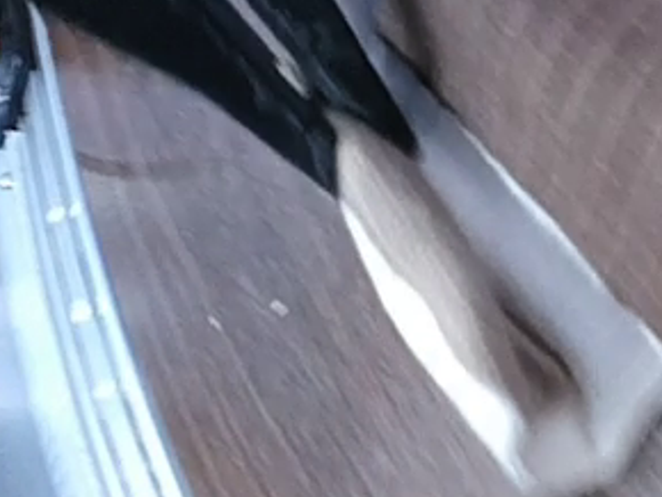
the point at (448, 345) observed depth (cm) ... 10.4
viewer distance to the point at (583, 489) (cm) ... 10.7
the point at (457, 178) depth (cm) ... 12.6
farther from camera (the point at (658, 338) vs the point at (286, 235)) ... point at (286, 235)
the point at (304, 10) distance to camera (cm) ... 10.6
